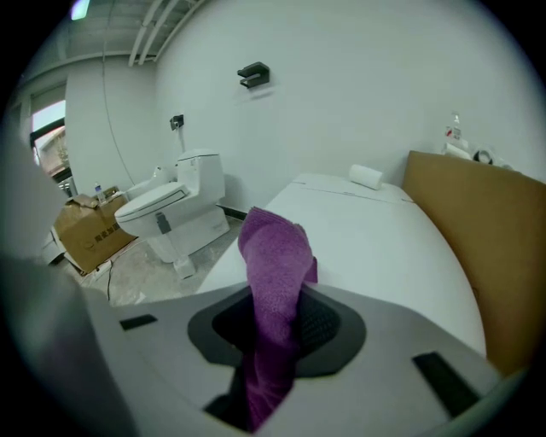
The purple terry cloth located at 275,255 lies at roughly 8.5 cm from the camera.
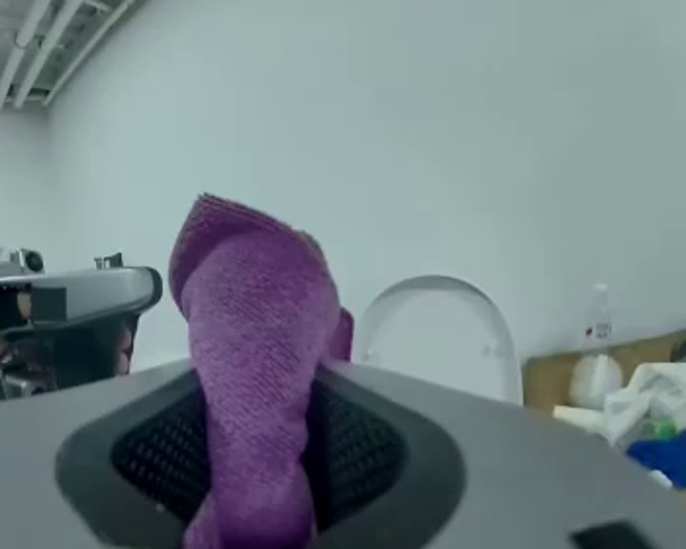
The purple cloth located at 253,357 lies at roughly 8.6 cm from the camera.
